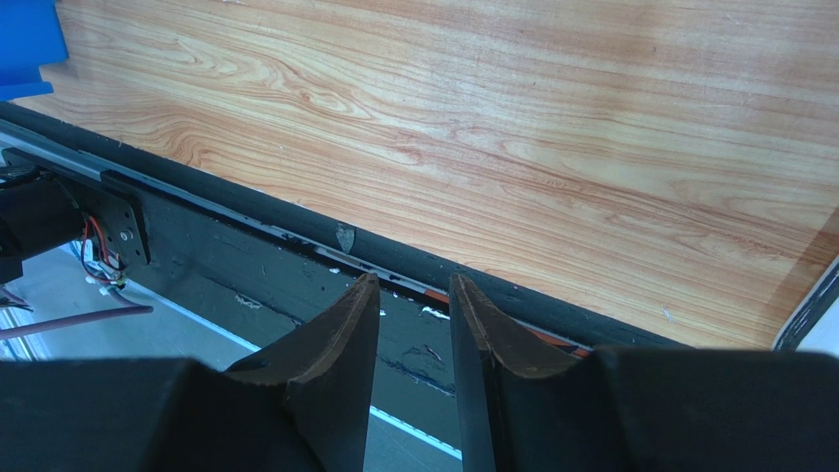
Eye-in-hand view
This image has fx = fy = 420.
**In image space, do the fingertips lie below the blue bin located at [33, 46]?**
Yes

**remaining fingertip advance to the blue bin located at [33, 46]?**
About 21.5 cm

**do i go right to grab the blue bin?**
No

